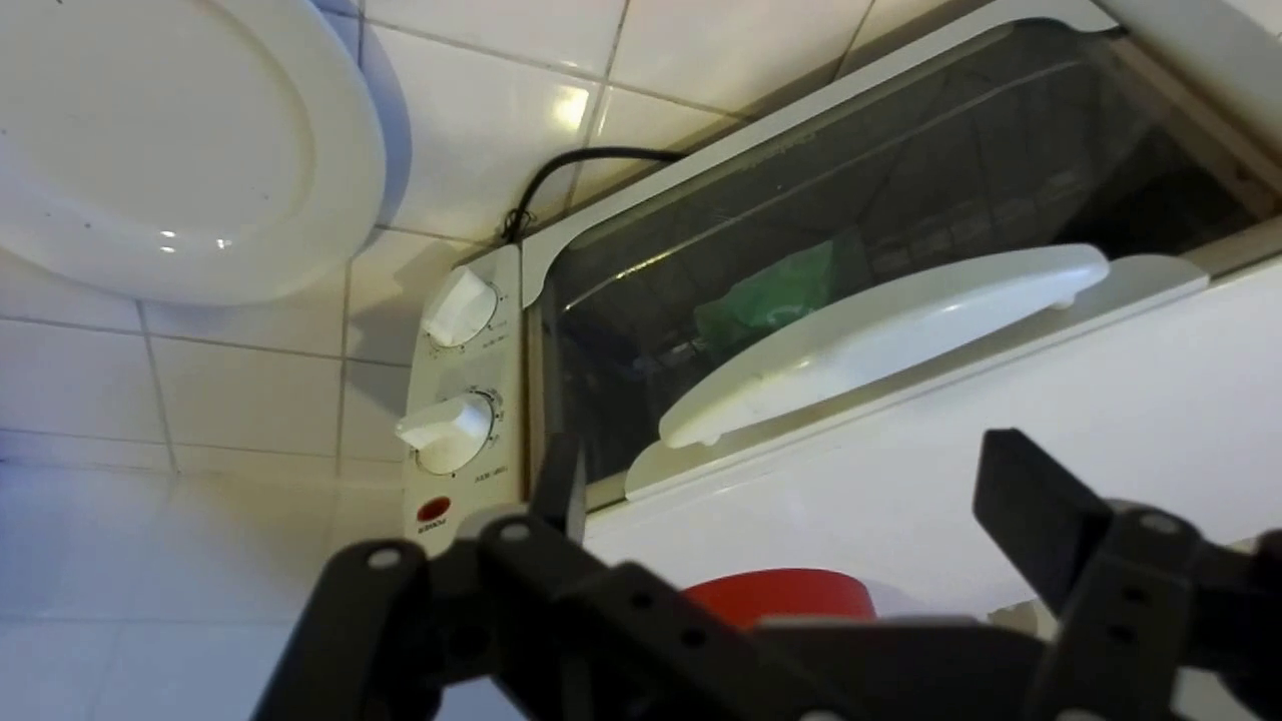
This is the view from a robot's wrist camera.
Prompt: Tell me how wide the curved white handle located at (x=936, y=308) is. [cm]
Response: approximately 2.7cm

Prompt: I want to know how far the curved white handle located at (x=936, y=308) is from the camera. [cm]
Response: approximately 21.5cm

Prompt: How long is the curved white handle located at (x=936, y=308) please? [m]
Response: approximately 0.145m

